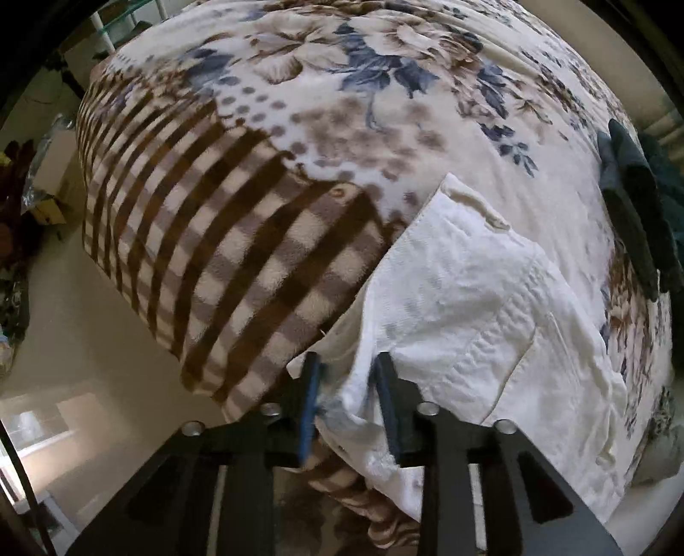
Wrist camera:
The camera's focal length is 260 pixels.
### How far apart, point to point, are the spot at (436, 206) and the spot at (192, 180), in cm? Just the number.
15.5

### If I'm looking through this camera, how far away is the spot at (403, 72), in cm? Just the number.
18.0

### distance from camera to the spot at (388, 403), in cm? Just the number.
8.3

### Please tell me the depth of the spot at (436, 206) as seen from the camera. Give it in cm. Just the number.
15.0

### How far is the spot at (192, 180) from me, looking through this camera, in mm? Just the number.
134

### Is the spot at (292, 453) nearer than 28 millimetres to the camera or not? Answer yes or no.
no

